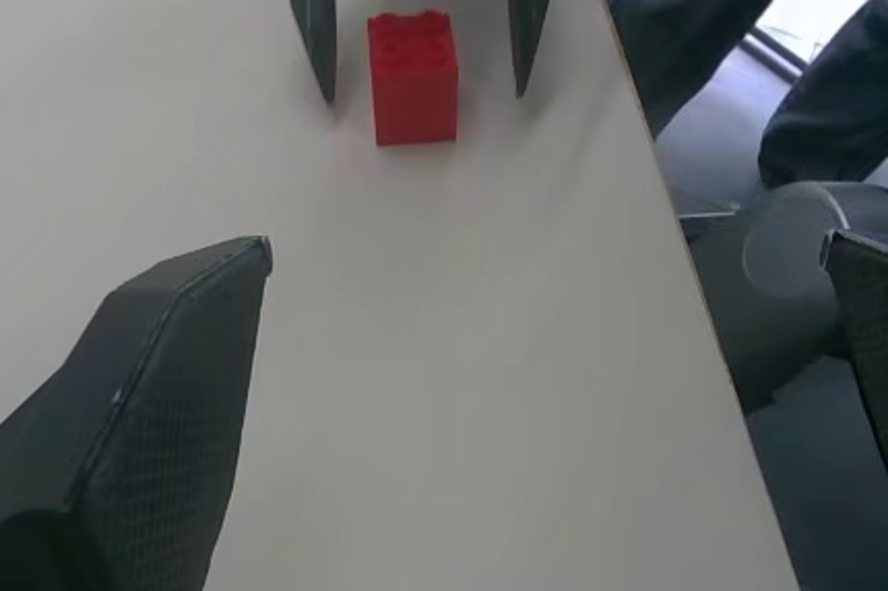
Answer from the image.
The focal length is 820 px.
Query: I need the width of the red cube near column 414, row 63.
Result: 3.0 centimeters
